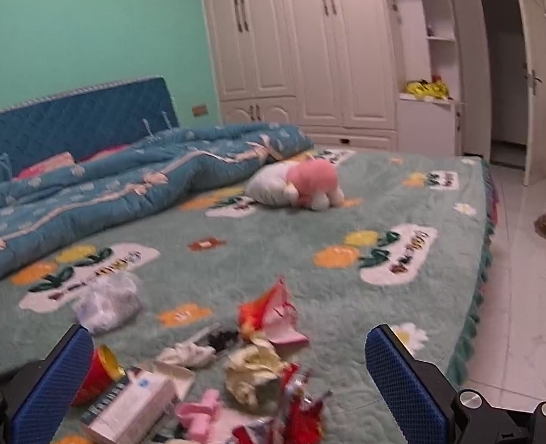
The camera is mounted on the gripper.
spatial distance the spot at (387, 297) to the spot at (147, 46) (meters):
2.57
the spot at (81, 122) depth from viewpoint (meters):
1.87
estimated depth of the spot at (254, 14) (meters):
2.37
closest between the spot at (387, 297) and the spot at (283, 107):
spot at (387, 297)
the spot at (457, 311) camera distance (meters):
0.44
